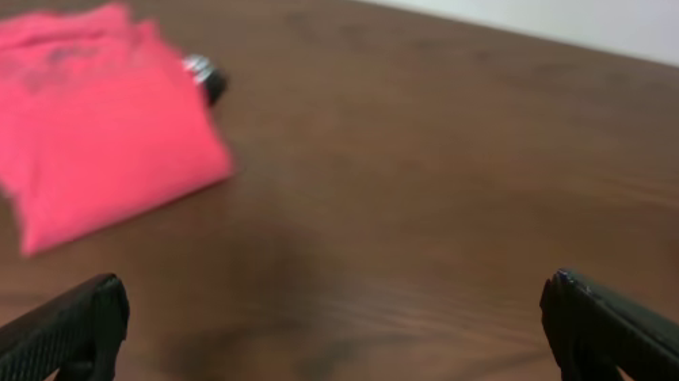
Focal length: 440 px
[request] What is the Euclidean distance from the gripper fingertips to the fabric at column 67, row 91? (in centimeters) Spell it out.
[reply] thirty-six centimetres
